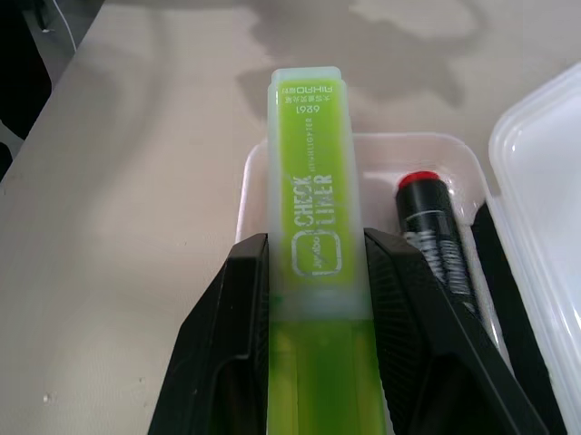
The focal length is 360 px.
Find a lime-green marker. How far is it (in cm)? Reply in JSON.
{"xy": [323, 376], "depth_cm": 7.8}
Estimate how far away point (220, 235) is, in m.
0.161
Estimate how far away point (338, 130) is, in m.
0.106
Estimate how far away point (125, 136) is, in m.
0.201
